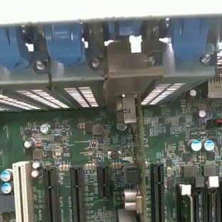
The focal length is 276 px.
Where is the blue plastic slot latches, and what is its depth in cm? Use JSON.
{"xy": [65, 45], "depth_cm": 8.8}
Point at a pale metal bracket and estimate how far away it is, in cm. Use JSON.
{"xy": [127, 107], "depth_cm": 15.2}
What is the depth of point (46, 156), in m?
0.21
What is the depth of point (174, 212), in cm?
21.4
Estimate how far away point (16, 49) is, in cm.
8.9
